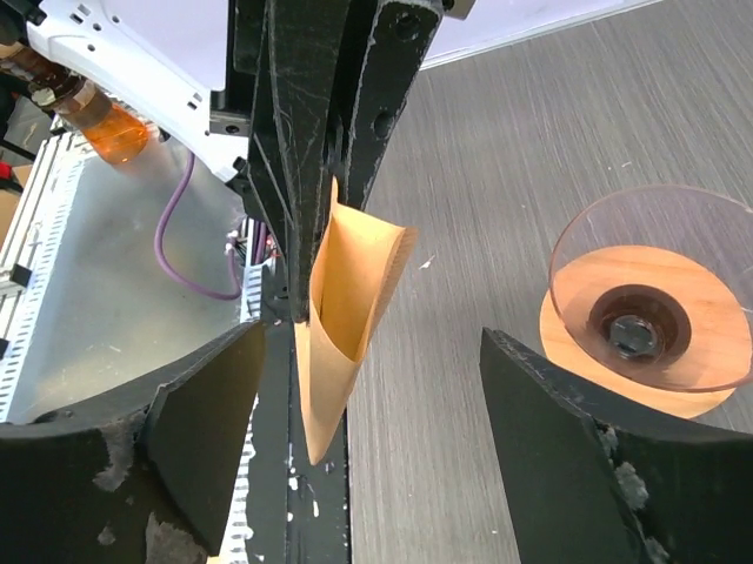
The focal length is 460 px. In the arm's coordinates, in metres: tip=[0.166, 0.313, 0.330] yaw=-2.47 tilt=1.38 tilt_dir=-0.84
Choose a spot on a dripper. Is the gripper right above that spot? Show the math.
Dripper: at (647, 317)
Where the gripper would land: (467, 462)
Error right in the picture ≈ 0.138 m
Error up in the picture ≈ 0.071 m
Picture right, in the arm's axes = (cos(yaw), sin(yaw)) = (cos(-2.47), sin(-2.47)) = (-0.783, -0.622)
Picture up, in the arm's axes = (-sin(yaw), cos(yaw)) = (0.622, -0.783)
Move = error right × picture right + error up × picture up = 0.138 × (-0.783, -0.622) + 0.071 × (0.622, -0.783) = (-0.064, -0.141) m
New position = tip + move = (0.166, 0.313) + (-0.064, -0.141) = (0.102, 0.172) m
Distance to move = √((-0.064)² + (-0.141)²) = 0.155 m
Lined up (within 0.02 m)? 0.155 ≥ 0.02, so no
